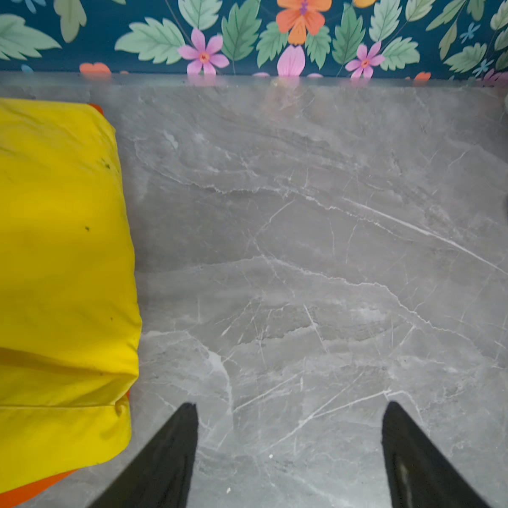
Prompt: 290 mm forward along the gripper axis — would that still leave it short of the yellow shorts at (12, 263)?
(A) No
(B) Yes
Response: (A) No

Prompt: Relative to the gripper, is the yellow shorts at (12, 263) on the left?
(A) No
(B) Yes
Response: (B) Yes

